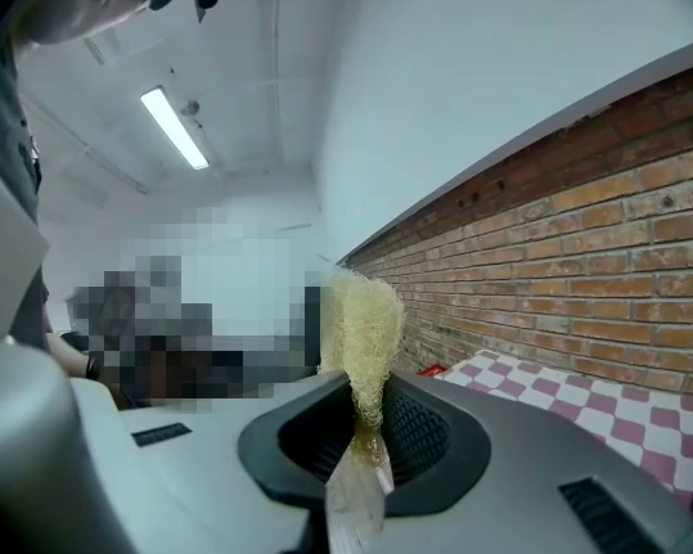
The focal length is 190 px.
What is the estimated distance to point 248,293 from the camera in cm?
274.4

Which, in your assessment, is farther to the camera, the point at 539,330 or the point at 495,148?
the point at 539,330

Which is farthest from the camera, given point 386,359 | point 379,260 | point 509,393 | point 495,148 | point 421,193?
point 379,260

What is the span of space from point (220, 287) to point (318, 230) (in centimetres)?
171.0

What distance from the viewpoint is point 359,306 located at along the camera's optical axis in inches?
3.72

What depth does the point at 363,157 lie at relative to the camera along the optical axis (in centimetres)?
113.8

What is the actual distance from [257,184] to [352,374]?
11.229 feet

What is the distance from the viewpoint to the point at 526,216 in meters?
0.433

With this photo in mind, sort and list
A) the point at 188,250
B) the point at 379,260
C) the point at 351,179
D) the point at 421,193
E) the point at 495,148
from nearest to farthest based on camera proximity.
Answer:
the point at 495,148, the point at 421,193, the point at 351,179, the point at 379,260, the point at 188,250

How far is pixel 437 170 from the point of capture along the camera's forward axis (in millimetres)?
585

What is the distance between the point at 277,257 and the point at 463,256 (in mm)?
2641

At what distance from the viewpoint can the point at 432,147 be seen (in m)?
0.573

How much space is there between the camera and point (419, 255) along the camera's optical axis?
105.9 cm

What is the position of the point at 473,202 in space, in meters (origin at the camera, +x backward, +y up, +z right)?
(-0.615, 0.285, 0.478)

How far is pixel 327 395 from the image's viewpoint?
0.256 ft

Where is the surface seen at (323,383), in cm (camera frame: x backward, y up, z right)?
(-8.6, -5.1, -1.2)

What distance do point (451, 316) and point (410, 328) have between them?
49.7 centimetres

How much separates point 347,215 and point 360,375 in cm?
176.1

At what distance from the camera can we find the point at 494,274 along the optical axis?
1.967 ft

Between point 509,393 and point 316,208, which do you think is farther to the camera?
point 316,208

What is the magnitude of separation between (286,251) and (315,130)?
5.728 ft

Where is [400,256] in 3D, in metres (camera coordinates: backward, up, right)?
(-1.279, 0.141, 0.366)

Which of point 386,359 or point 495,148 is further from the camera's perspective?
point 495,148
